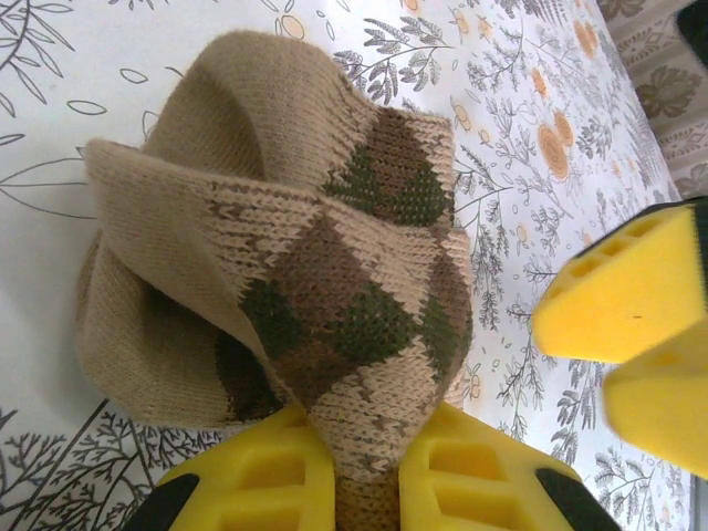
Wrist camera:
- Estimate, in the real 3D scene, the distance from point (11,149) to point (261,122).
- about 5.9 cm
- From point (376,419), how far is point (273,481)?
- about 2.4 cm
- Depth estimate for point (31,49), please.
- about 9.3 cm
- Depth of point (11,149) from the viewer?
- about 8.6 cm
